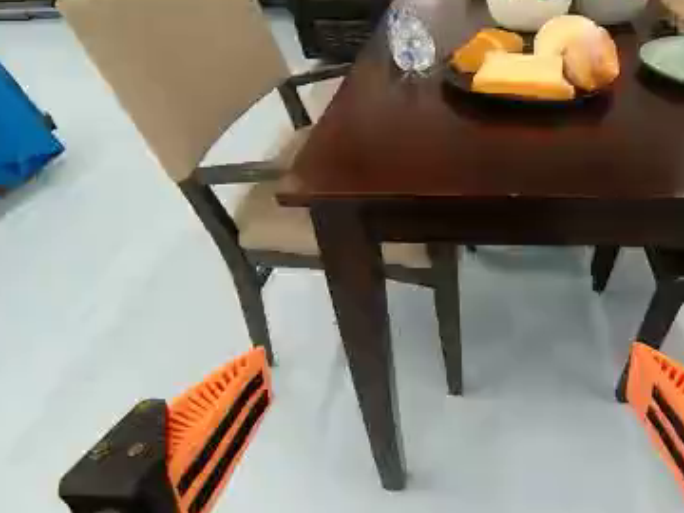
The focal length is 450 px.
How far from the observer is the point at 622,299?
1140 mm

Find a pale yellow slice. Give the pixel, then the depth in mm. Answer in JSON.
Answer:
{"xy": [525, 76], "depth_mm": 527}

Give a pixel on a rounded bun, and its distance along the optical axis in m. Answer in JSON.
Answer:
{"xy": [593, 57], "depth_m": 0.515}

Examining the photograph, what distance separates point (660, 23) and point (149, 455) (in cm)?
105.3

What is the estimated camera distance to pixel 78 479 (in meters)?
0.123

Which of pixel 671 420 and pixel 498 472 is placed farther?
pixel 498 472

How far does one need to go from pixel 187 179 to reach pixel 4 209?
1.576m

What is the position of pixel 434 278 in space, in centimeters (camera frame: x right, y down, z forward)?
(16.4, 3.8, 79.4)

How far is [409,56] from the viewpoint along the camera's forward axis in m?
0.664

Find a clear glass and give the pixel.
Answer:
(409,40)

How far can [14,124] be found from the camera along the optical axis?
6.694 feet

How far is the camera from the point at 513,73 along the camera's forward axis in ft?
1.771

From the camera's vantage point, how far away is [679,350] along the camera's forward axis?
984 millimetres

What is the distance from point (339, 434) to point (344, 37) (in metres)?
2.472

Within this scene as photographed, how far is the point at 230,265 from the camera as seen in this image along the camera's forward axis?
3.245 ft

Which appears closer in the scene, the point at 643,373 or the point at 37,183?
the point at 643,373

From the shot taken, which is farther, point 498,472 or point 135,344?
point 135,344

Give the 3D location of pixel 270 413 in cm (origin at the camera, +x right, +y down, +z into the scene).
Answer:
(-15.5, 36.0, 111.3)

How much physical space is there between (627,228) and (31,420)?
138.2 centimetres

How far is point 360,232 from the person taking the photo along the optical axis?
1.578 feet
